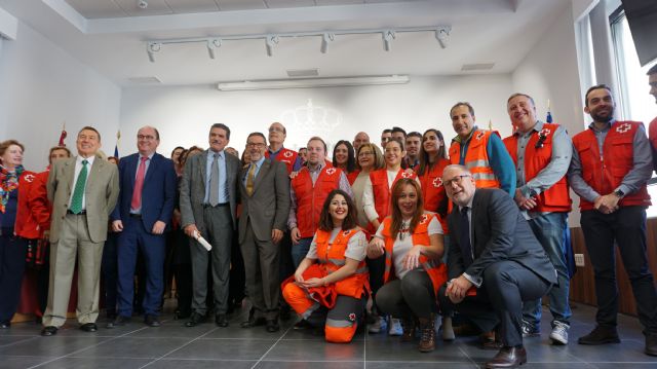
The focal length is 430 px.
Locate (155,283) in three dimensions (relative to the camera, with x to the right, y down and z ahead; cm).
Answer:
(-137, 78, 343)

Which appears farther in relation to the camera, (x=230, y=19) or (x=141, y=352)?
(x=230, y=19)

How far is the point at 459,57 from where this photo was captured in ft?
21.1

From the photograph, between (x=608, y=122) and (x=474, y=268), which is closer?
(x=474, y=268)

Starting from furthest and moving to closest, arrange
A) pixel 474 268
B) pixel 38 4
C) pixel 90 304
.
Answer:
pixel 38 4, pixel 90 304, pixel 474 268

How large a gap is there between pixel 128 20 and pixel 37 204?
2.97 metres

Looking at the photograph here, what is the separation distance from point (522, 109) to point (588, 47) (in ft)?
8.38

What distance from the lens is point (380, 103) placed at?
7.16m

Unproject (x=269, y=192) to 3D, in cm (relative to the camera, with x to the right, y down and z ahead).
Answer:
(-45, 6, 334)

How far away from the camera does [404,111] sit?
7102 mm

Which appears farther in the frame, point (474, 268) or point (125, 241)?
point (125, 241)

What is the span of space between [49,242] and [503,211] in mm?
3458

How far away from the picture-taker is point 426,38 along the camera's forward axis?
5832 mm

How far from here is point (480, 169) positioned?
2.72 m

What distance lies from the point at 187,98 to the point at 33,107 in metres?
2.44

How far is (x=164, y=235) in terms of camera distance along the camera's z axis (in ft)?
11.8

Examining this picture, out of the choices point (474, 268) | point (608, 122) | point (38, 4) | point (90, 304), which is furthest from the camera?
point (38, 4)

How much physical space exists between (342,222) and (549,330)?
1600 mm

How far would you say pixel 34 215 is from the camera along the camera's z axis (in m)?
3.57

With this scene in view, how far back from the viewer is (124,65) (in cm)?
659

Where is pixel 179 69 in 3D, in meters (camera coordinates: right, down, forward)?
(-2.33, -1.79, 6.76)

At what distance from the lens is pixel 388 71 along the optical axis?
6.93 meters

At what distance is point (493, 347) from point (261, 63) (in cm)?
531
